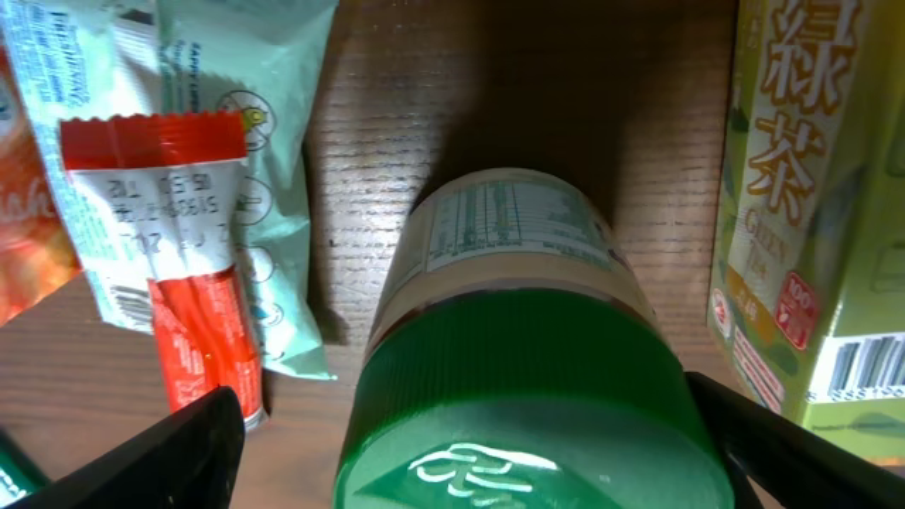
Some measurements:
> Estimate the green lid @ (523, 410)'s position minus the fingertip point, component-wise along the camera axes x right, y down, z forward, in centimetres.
(1.0, -1.3, -3.3)
